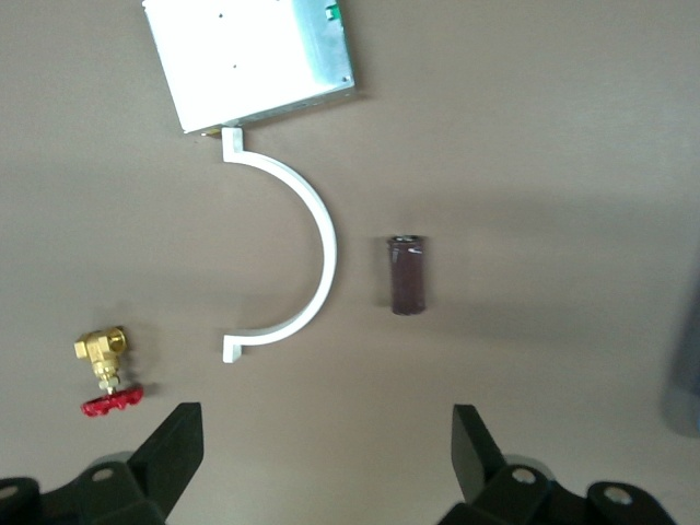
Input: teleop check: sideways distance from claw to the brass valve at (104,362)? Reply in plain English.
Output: For the fingers to line up with the brass valve at (104,362), the hand should shift 21.6 centimetres left.
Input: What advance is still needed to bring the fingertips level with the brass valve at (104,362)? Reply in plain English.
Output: The fingertips would come level with the brass valve at (104,362) after a forward move of 21.5 centimetres.
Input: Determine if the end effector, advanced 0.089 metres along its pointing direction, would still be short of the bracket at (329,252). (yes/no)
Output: yes
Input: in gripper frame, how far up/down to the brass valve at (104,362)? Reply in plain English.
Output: The gripper's vertical error to the brass valve at (104,362), expressed in its own frame, is 4.4 centimetres down.
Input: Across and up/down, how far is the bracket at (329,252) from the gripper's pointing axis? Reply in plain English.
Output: In the tool frame, pointing the fingers straight at the bracket at (329,252) calls for a shift of 0.9 centimetres left and 5.9 centimetres up.
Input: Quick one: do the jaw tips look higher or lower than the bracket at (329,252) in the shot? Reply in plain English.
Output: In the shot, the jaw tips appear lower than the bracket at (329,252).
